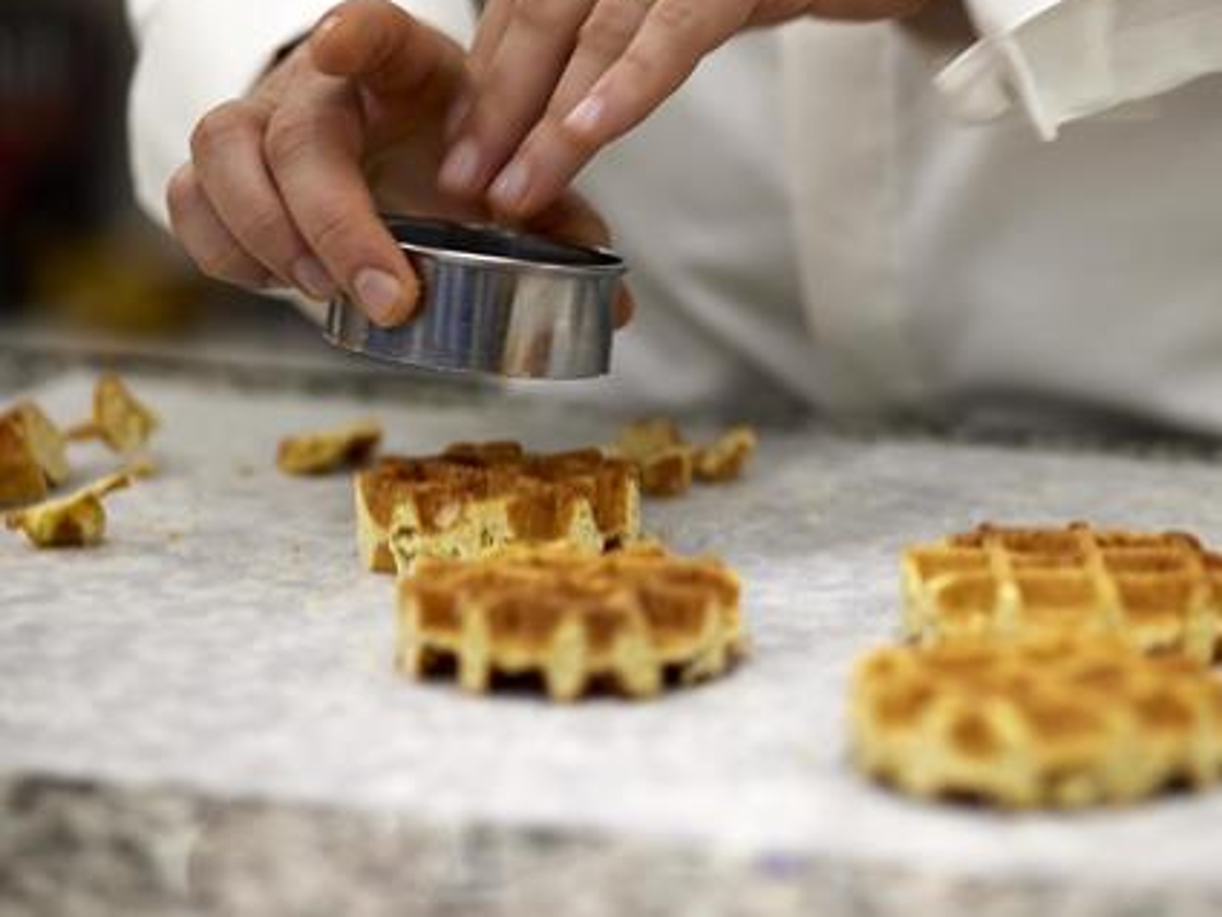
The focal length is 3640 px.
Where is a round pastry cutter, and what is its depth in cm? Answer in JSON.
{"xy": [494, 304], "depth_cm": 88.4}
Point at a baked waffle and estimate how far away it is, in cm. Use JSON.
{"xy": [1041, 722], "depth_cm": 72.6}
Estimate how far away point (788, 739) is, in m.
0.765
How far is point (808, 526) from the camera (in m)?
0.948
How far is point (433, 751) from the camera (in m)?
0.754
